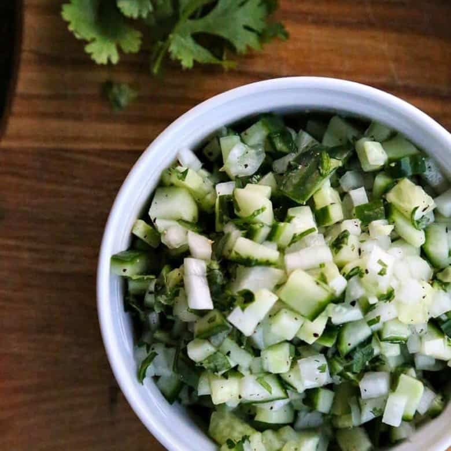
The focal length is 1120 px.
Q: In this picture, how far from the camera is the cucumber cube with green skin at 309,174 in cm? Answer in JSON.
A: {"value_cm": 30.1}
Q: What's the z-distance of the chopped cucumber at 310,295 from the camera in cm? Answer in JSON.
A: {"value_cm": 28.8}
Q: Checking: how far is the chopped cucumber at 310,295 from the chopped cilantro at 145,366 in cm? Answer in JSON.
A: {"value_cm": 5.3}
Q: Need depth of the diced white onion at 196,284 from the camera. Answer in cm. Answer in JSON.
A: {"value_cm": 29.4}
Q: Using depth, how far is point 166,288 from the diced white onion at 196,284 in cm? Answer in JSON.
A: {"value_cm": 1.2}
